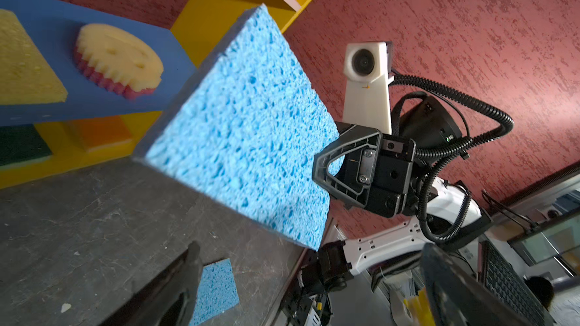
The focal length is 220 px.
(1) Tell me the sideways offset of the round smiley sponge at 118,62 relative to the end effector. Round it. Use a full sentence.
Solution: In the left-right direction, the round smiley sponge at 118,62 is displaced from the claw by 27 centimeters left.
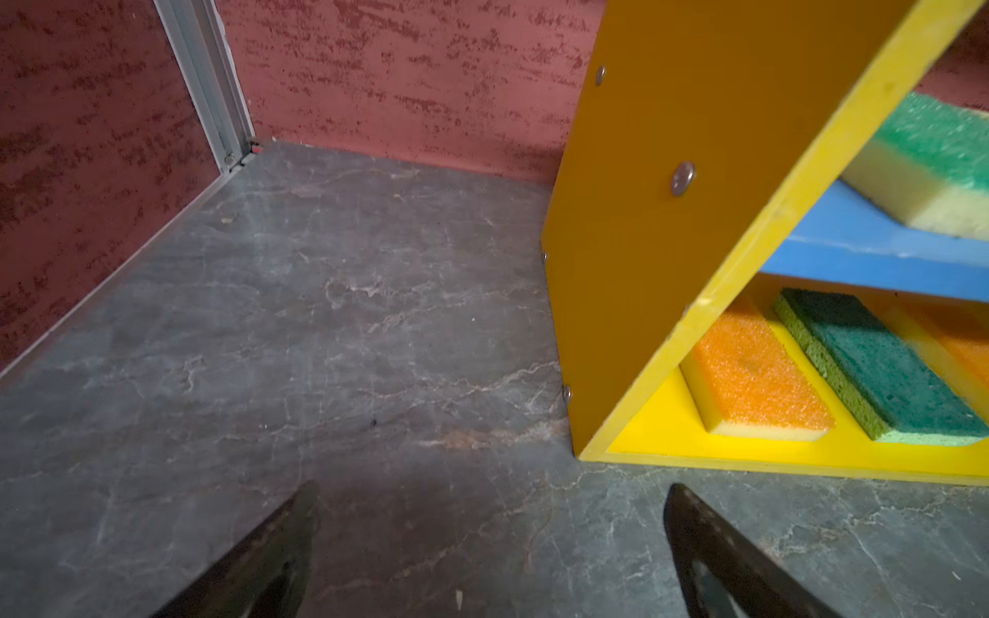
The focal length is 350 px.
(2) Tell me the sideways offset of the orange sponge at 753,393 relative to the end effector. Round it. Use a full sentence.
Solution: In the left-right direction, the orange sponge at 753,393 is displaced from the claw by 16 centimeters right.
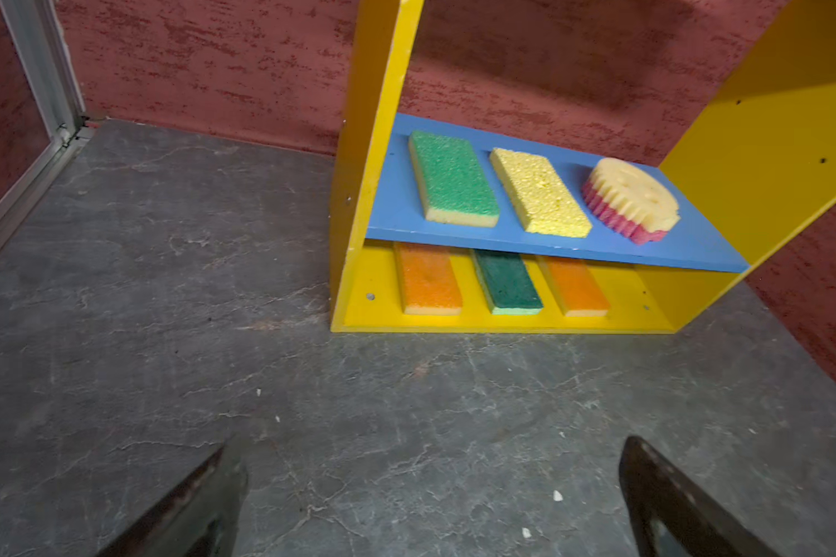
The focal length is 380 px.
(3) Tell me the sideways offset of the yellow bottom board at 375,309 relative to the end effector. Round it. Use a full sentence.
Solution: In the left-right direction, the yellow bottom board at 375,309 is displaced from the claw by 6 centimeters left.
